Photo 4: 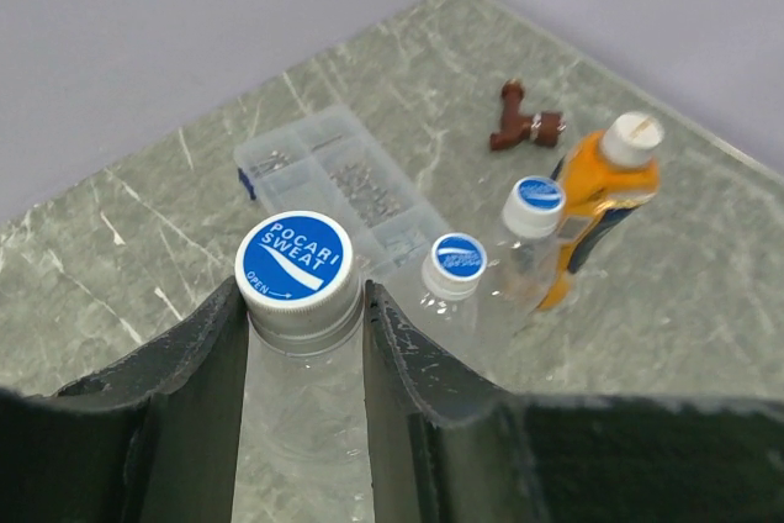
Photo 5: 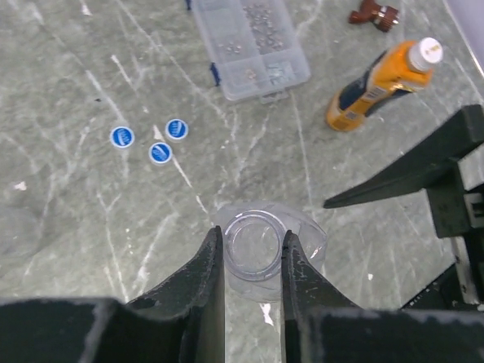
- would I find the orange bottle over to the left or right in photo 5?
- Right.
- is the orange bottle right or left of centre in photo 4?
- Right.
